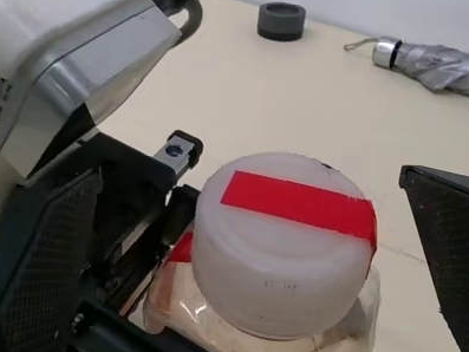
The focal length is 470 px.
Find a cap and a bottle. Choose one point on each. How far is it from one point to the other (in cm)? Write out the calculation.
Cap: pixel (285, 246), depth ~ 9.8 cm
Bottle: pixel (269, 284), depth ~ 9.5 cm
Gap in the image plane ~ 0.8 cm
Depth gap = 9.8 - 9.5 = 0.3 cm
Total distance = sqrt(gap in the image plane**2 + depth gap**2) = sqrt(0.8**2 + 0.3**2) = 0.9 cm
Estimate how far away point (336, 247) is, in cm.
9.8
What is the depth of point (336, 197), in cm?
10.6
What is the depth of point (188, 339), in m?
0.121
